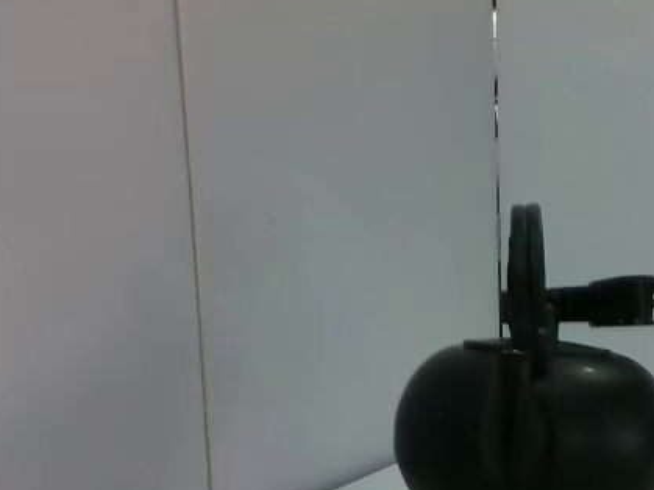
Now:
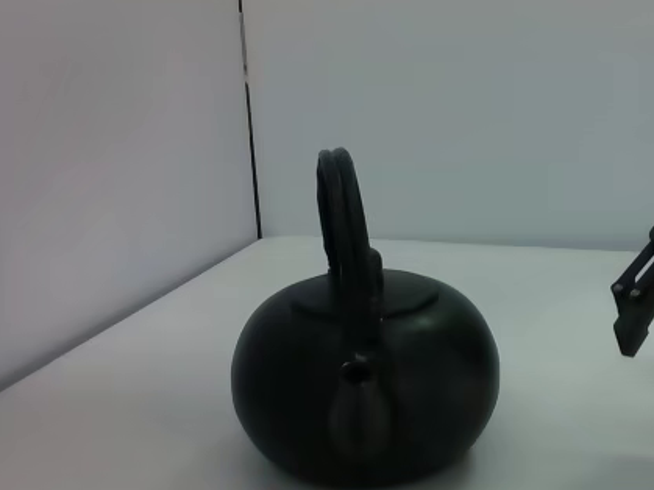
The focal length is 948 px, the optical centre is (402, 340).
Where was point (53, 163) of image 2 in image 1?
[320, 331]
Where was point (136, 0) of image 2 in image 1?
[404, 202]
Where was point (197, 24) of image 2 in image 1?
[455, 223]
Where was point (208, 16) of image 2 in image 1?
[466, 217]
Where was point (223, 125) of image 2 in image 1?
[473, 311]
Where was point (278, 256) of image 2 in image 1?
hidden
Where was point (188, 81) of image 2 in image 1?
[443, 271]
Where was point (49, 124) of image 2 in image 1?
[320, 299]
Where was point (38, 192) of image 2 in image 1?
[304, 355]
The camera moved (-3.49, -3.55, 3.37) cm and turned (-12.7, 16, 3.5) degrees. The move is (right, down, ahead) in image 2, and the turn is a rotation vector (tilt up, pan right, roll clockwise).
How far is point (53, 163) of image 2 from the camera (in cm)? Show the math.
In image 1: (320, 331)
Lens distortion: small
Corrected for the turn = (320, 331) rotated by (12.7, -16, -3.5) degrees = (24, 122)
Disparity in y = 122 - 163 = -41 px
Pixels from centre = 122 - 340 = -218 px
Depth = (focal length × move down - pixels from centre × move ahead) / disparity = (948 × (-3.55) - (-218) × 3.37) / (-41) = (-3365.4 - (-734.66)) / (-41) = -2630.74 / (-41) = 64.2 cm
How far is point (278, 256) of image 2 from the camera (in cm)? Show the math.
In image 1: hidden, so can't triangulate
Depth by eye ≈ 86.7 cm
